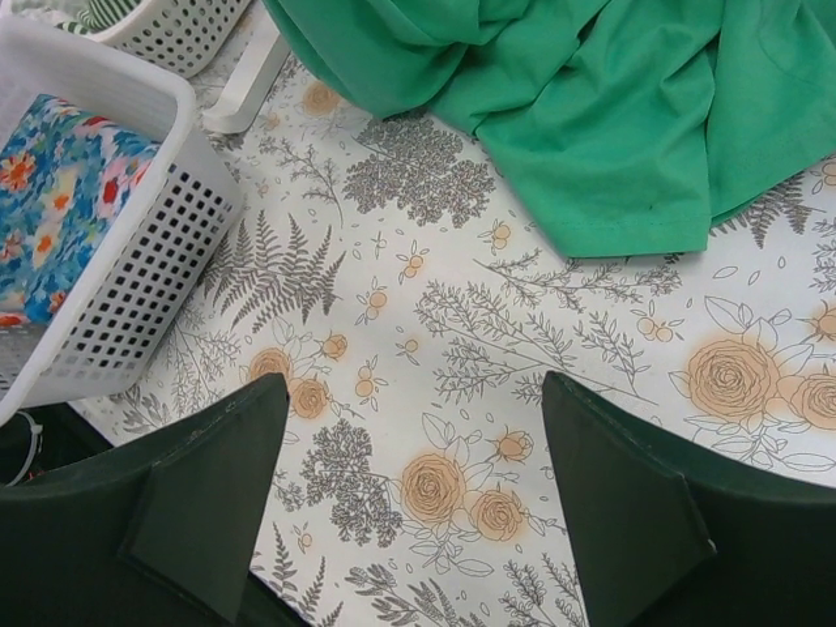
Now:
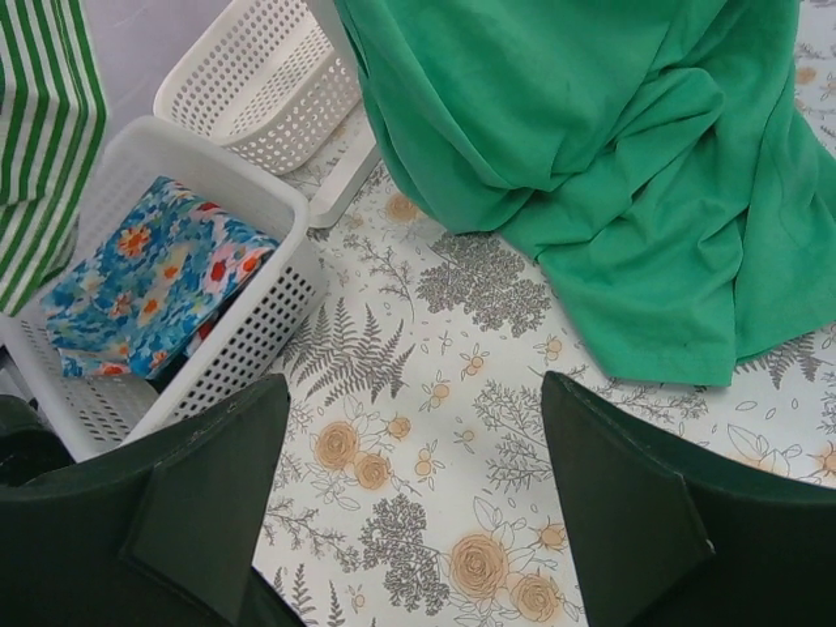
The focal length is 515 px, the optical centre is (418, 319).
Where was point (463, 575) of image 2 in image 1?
[415, 500]
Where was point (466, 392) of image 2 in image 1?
[406, 297]
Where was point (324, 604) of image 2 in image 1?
[269, 548]
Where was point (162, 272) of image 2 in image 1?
[52, 203]
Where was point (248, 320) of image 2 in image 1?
[144, 241]
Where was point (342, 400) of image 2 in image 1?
[271, 324]
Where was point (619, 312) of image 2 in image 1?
[572, 179]
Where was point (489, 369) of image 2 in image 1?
[430, 267]
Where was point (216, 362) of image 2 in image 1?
[112, 293]
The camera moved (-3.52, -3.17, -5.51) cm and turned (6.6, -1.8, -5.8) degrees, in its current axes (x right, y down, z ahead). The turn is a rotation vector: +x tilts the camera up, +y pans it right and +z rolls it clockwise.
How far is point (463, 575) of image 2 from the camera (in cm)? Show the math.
In image 1: (415, 500)
Lens distortion: small
Without the rotation = (415, 500) rotated by (-6.6, 1.8, 5.8) degrees = (409, 569)
Parallax in x = 409 - 463 = -54 px
Pixels from centre = 409 - 418 = -9 px
Depth = (focal length × move right - pixels from centre × move ahead) / parallax = (515 × (-3.52) - (-9) × (-5.51)) / (-54) = (-1812.8 - 49.59) / (-54) = -1862.39 / (-54) = 34.5 cm
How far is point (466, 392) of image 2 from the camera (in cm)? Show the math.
In image 1: (406, 297)
Lens distortion: small
Without the rotation = (406, 297) rotated by (-6.6, 1.8, 5.8) degrees = (421, 356)
Parallax in x = 421 - 466 = -45 px
Pixels from centre = 421 - 418 = 3 px
Depth = (focal length × move right - pixels from centre × move ahead) / parallax = (515 × (-3.52) - 3 × (-5.51)) / (-45) = (-1812.8 - (-16.53)) / (-45) = -1796.27 / (-45) = 39.9 cm
